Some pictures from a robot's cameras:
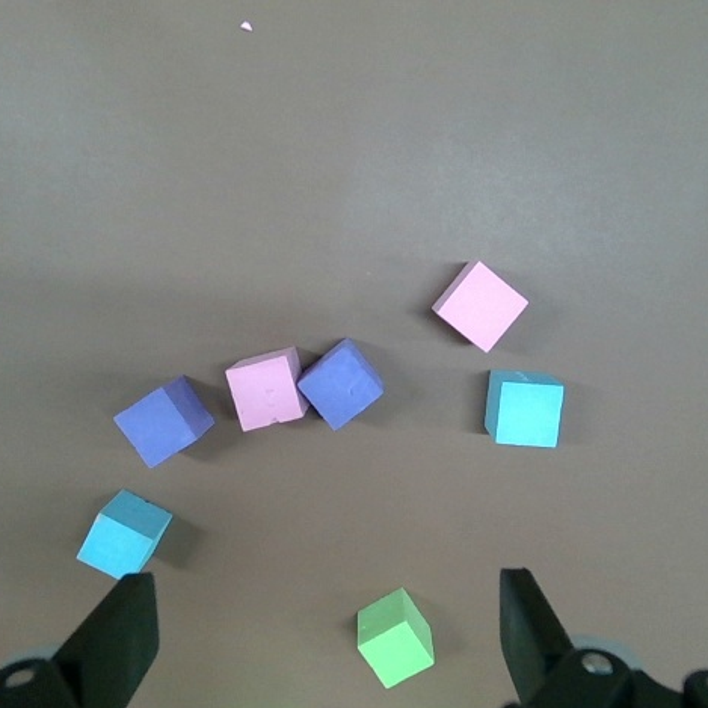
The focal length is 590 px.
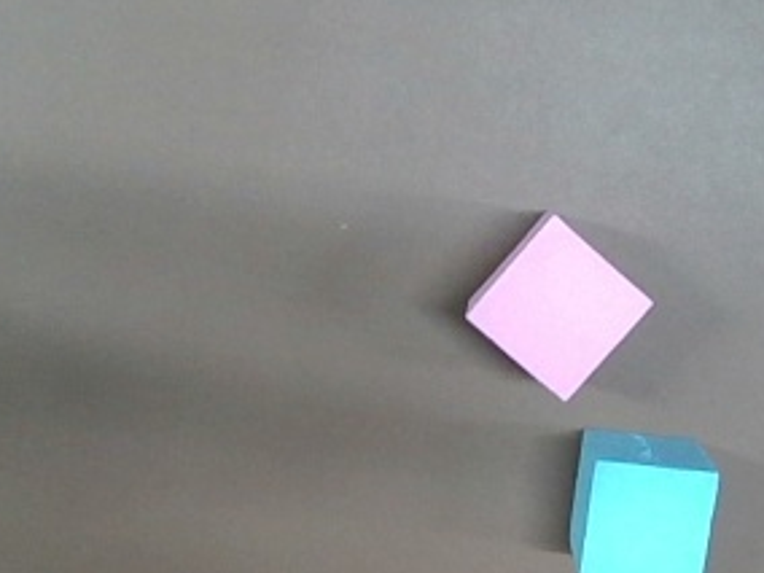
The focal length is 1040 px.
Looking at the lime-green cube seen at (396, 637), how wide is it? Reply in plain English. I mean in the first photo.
The lime-green cube seen at (396, 637) is approximately 78 mm in width.
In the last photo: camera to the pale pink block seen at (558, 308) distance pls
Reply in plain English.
From the lens, the pale pink block seen at (558, 308) is about 459 mm away.
